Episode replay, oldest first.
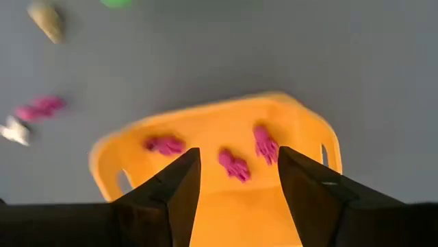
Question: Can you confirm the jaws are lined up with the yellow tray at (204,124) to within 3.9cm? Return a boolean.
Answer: True

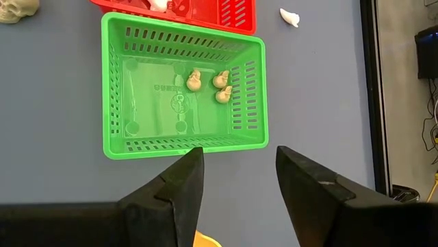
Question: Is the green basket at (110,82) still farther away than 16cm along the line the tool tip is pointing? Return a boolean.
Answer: False

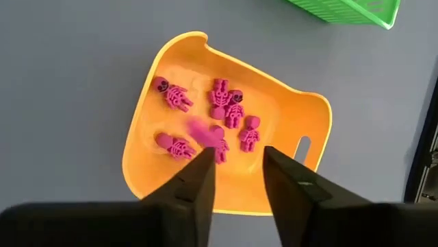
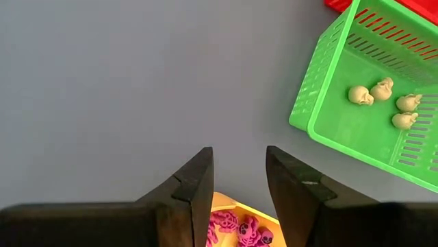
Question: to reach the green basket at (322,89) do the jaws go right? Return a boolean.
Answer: True

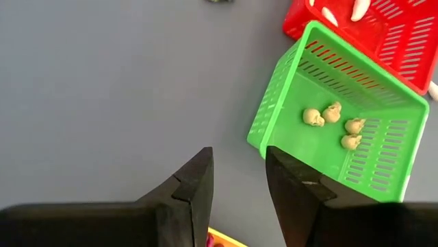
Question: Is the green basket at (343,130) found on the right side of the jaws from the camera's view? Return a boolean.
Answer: True

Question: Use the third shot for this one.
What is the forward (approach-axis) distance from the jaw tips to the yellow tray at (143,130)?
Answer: Roughly 6.3cm.

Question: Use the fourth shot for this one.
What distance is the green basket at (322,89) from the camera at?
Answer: Roughly 14.9cm.

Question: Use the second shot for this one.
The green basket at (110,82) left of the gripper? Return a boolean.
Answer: True

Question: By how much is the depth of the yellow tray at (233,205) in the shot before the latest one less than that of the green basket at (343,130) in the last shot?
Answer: 9.4cm.

